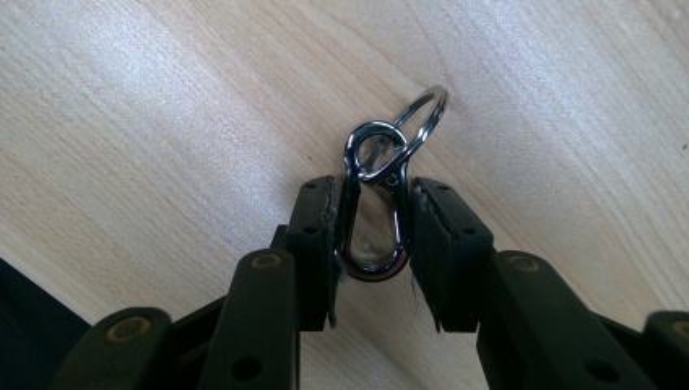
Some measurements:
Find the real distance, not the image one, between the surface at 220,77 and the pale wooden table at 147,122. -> Best guess: 26 millimetres.
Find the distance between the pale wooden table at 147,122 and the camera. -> Depth: 103 millimetres.
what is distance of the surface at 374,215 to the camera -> 93 millimetres.
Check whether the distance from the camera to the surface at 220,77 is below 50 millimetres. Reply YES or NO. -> NO
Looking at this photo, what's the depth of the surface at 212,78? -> I'd estimate 101 millimetres.
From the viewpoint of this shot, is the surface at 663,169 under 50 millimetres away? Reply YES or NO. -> NO
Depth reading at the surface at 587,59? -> It's about 99 millimetres away.
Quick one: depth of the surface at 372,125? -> That's 103 millimetres.
